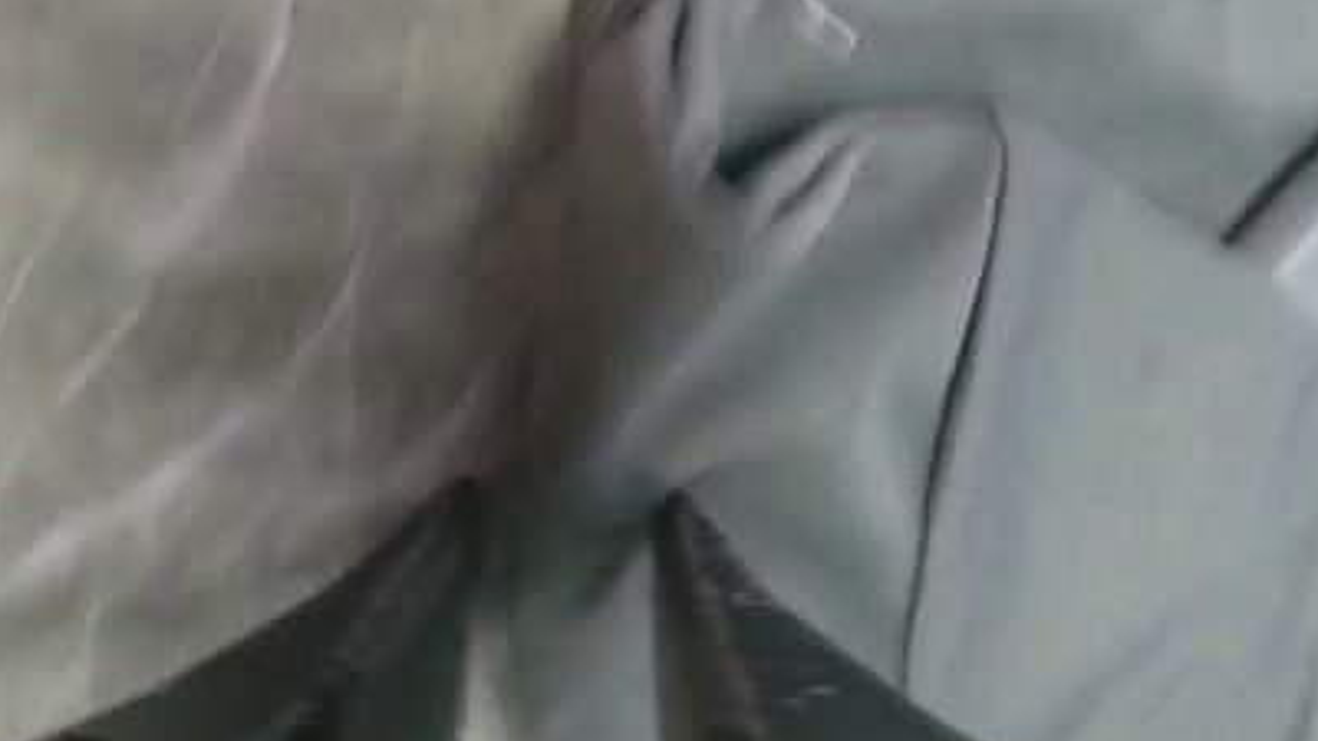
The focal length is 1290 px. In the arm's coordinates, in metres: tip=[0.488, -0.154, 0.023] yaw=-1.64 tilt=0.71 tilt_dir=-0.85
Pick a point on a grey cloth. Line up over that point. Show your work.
Grey cloth: at (1128, 304)
Going straight down, the gripper lands at: (547, 509)
Gap right in the image ≈ 0.096 m
Gap up in the image ≈ 0.010 m
Image right, in the arm's axes = (cos(yaw), sin(yaw)) = (cos(-1.64), sin(-1.64)) = (-0.069, -0.998)
Image up, in the arm's axes = (-sin(yaw), cos(yaw)) = (0.998, -0.069)
Move = gap right × image right + gap up × image up = 0.096 × (-0.069, -0.998) + 0.010 × (0.998, -0.069) = (0.003, -0.096) m
Goal = tip + move = (0.488, -0.154) + (0.003, -0.096) = (0.491, -0.250) m
Length of the move = √(0.003² + (-0.096)²) = 0.096 m
Lined up to begin with (within 0.02 m)? 0.096 ≥ 0.02, so no
